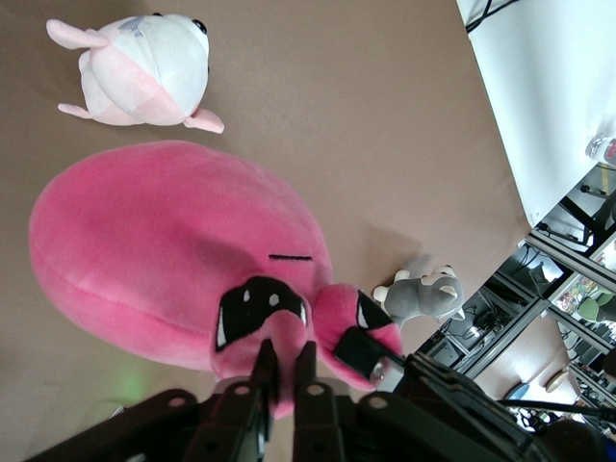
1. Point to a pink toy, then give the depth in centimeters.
(163, 241), 20.5 cm
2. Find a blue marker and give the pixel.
This photo doesn't show any blue marker.
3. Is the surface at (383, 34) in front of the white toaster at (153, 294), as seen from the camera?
I can't find the white toaster in this picture.
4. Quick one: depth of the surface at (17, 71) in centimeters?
40.8 cm
